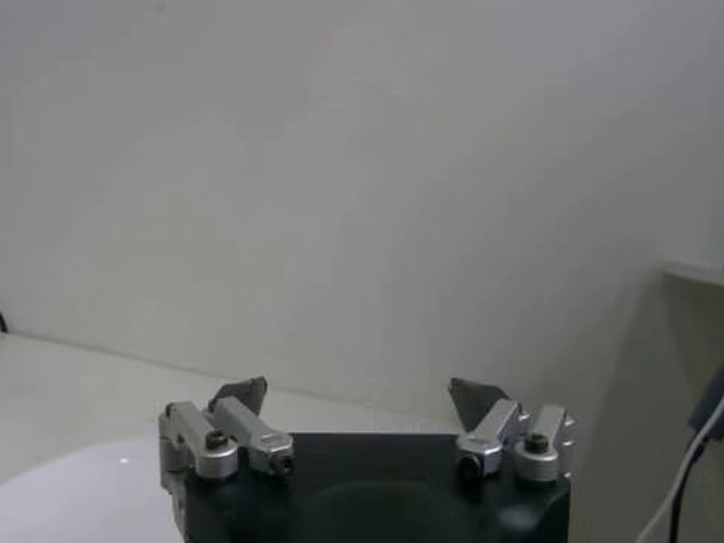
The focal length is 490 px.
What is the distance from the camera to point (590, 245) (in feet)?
2.083

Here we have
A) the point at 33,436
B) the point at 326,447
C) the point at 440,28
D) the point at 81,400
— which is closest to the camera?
the point at 326,447

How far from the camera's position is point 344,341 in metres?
0.655

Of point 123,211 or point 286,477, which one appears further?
point 123,211

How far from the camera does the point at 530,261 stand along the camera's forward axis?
639 mm

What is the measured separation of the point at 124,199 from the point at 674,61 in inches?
27.57

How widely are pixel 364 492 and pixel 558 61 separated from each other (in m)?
0.605

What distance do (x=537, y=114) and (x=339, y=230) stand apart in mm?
281

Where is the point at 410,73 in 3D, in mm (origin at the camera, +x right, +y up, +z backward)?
(59, 242, -602)

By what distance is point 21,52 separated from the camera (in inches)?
23.62

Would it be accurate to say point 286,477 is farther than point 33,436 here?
No

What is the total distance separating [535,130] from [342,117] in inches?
9.38

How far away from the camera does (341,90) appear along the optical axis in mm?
606

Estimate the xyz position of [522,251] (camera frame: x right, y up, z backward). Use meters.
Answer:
(0.205, 0.025, -0.637)

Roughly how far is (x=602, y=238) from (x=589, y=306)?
8.9 centimetres

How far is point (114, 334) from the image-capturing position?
651 millimetres

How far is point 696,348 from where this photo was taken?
0.652 meters

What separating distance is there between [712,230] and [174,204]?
0.685 metres

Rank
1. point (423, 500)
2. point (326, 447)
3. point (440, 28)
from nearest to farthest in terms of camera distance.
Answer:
point (423, 500), point (326, 447), point (440, 28)

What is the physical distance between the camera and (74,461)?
37.3cm

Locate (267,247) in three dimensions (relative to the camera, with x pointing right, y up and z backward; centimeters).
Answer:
(-12.4, 3.2, -63.6)

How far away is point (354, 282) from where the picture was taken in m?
0.643

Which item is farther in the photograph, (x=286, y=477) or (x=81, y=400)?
(x=81, y=400)
